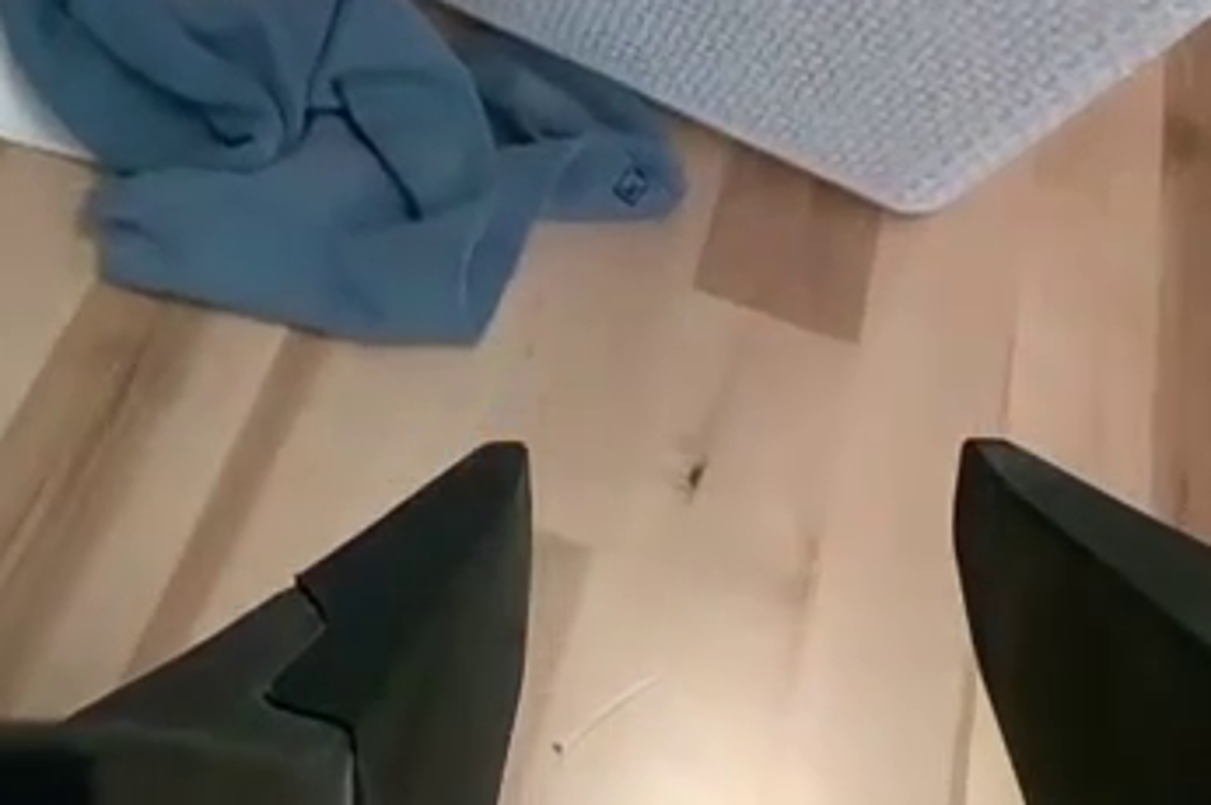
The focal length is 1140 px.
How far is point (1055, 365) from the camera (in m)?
0.309
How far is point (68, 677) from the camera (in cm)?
21.4
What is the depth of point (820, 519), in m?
0.270
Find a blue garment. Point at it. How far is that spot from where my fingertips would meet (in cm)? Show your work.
Where the fingertips would meet: pixel (734, 492), depth ≈ 10.9 cm
Blue garment: pixel (337, 155), depth ≈ 26.3 cm
Forward = object depth - fingertip depth = 26.3 - 10.9 = 15.4 cm
Right of the fingertips ≈ -7.7 cm
Down from the fingertips ≈ -5.2 cm
Straight-line distance = √(forward² + right² + down²) = √(15.4² + (-7.7)² + (-5.2)²) = 18.0 cm
